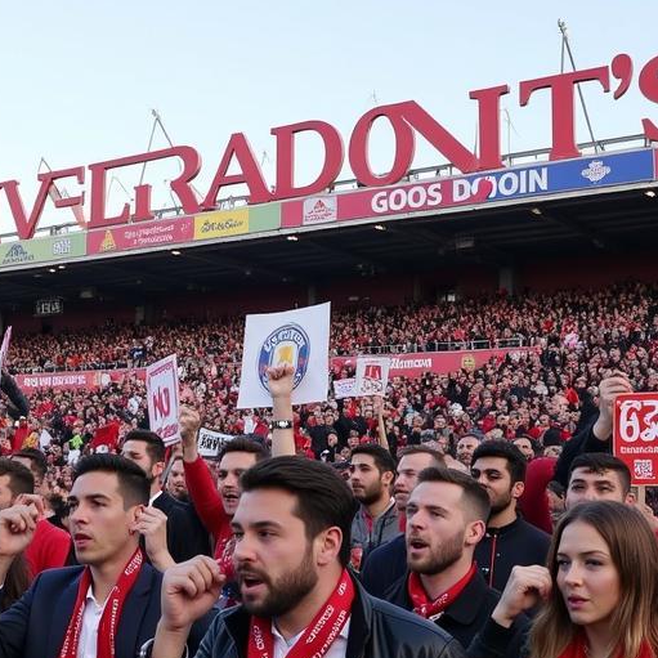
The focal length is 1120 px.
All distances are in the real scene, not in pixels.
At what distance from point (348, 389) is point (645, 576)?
10.6m

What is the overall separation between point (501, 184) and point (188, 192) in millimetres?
9426

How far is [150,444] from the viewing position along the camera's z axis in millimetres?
6246

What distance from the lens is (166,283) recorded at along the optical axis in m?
35.4

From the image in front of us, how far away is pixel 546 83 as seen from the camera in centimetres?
2630

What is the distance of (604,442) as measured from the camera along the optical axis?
5.99 meters

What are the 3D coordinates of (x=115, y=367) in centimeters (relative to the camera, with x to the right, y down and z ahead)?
(-591, 106, 3059)

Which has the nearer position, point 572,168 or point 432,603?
point 432,603

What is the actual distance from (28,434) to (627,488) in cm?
811

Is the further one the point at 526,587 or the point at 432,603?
the point at 432,603

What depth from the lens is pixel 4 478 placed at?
5.53 meters

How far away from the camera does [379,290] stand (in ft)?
110

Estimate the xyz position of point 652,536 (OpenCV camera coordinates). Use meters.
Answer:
(0.82, 0.53, 2.86)

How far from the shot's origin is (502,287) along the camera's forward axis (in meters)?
31.0

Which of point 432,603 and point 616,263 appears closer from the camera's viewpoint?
point 432,603

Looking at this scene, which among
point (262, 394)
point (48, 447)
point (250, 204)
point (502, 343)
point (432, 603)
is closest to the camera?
point (432, 603)

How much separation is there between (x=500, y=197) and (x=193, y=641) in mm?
23387

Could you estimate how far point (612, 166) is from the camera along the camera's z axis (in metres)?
25.1

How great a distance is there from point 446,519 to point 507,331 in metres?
23.7

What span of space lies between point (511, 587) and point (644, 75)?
2398 cm

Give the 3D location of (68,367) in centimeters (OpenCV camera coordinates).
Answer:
(-770, 113, 3265)

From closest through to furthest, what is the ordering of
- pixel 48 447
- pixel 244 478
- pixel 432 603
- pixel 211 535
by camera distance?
pixel 244 478 < pixel 432 603 < pixel 211 535 < pixel 48 447

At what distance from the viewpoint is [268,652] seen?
8.17ft
